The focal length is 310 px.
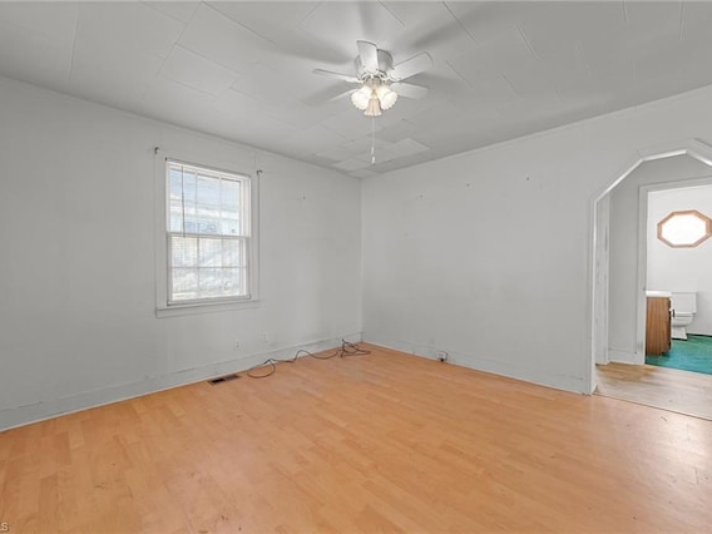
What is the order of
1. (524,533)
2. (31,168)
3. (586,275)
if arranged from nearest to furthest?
(524,533) < (31,168) < (586,275)

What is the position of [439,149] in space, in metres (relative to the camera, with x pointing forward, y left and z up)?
(4.11, -1.09, 1.54)

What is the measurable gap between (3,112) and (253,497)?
3.52 m

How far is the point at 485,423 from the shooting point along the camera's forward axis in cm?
268

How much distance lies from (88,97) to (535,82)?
12.8 ft

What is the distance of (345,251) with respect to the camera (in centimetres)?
531

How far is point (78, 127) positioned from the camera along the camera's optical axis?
113 inches

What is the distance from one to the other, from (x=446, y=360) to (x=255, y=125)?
12.5 ft

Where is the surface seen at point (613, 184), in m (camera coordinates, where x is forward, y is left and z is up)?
(3.14, -2.57, 0.82)

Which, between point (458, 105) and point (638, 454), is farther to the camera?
point (458, 105)

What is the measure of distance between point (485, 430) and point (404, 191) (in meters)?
3.48

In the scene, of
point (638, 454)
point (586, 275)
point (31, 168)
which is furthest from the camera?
point (586, 275)

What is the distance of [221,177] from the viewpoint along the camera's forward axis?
3883 millimetres

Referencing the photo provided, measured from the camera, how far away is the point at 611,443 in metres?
2.35

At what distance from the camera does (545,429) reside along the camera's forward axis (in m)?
2.55

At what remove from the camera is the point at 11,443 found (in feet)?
7.72

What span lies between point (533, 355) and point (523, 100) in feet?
8.82

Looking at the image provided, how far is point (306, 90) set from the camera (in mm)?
2674

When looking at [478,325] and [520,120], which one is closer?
[520,120]

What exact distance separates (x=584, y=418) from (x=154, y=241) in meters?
4.46

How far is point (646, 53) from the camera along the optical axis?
2182mm

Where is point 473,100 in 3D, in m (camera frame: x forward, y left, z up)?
(2.86, -1.07, 1.52)
